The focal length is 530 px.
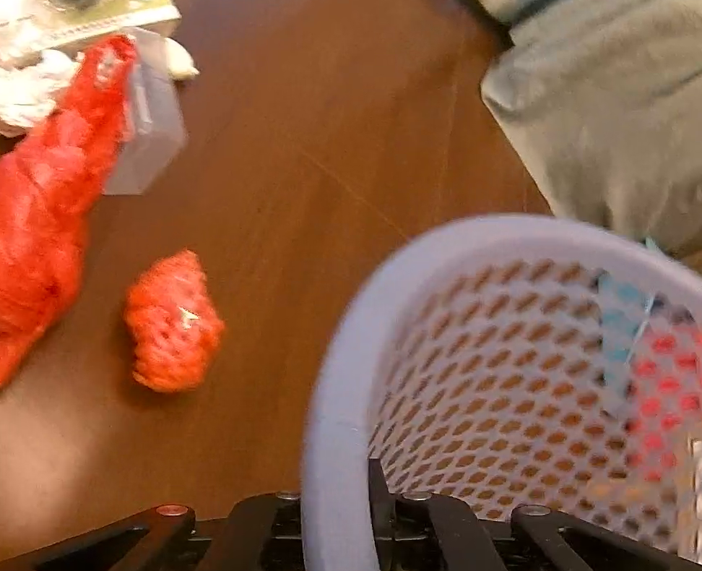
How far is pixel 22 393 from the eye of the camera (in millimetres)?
239

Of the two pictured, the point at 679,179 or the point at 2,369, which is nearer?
the point at 2,369

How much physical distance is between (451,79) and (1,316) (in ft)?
2.238

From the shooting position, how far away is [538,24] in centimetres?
86.7

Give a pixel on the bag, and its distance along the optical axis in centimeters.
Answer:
(16, 246), 20.6 centimeters

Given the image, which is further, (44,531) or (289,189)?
(289,189)

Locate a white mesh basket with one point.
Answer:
[341, 420]

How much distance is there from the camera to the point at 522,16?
0.928 m

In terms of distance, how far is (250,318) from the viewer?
13.88 inches

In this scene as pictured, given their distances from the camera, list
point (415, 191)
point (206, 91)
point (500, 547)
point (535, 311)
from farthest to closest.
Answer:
point (415, 191), point (206, 91), point (535, 311), point (500, 547)

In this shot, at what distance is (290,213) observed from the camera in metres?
0.414

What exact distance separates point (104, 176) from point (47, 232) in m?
0.050

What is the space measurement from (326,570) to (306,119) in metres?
0.445

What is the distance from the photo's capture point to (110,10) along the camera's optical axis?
1.030ft

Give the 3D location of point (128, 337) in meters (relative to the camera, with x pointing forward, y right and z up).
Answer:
(0.291, -0.131, -0.029)

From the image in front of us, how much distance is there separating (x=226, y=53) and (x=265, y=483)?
0.361 meters

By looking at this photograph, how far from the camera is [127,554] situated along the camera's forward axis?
0.064 m

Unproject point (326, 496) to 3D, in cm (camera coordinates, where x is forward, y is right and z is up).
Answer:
(8.7, -0.4, -3.7)

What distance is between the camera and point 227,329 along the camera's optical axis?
0.338 meters
